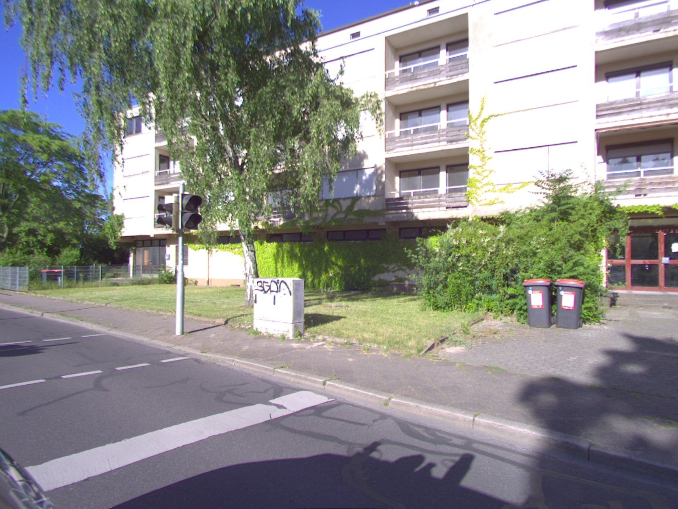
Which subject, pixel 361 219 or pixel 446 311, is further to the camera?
pixel 361 219

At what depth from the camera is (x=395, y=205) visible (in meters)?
19.2

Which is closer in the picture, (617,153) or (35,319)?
(35,319)

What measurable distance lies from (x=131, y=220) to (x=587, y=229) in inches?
1100

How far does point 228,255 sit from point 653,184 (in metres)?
21.4

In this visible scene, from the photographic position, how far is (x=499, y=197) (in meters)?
16.9

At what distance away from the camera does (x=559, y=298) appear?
9.30 metres

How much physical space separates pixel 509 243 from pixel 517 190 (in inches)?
270

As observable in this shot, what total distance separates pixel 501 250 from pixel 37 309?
15741 millimetres

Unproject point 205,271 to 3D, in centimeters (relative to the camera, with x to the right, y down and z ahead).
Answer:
(-862, 104, 2736)

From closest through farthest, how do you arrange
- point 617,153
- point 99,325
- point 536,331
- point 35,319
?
point 536,331 → point 99,325 → point 35,319 → point 617,153

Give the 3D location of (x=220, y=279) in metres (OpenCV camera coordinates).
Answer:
(-7.40, 1.54, 26.56)

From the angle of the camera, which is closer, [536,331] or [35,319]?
[536,331]

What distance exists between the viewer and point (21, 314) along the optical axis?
1458 cm

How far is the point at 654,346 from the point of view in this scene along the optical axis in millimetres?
7487

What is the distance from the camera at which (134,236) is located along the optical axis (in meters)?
29.0

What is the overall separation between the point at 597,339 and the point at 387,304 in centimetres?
699

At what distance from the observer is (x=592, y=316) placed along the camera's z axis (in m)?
9.61

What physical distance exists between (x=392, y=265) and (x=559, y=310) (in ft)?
37.7

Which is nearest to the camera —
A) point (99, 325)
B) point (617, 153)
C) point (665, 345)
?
point (665, 345)

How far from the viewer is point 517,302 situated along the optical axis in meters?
10.5

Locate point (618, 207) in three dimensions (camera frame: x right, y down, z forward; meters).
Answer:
(7.30, -1.20, 10.99)

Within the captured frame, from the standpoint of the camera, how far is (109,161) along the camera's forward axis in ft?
37.6
